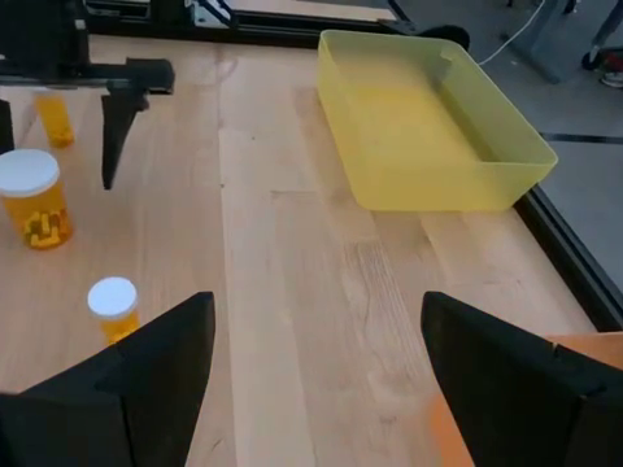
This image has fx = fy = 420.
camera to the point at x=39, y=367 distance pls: 0.251 metres
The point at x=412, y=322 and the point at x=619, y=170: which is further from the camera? the point at x=619, y=170
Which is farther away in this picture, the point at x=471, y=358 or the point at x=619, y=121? the point at x=619, y=121
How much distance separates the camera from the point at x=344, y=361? 0.297 metres
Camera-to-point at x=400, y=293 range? 0.346 metres
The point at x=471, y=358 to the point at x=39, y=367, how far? 0.270 metres
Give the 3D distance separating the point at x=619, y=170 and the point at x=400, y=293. 2.449 metres
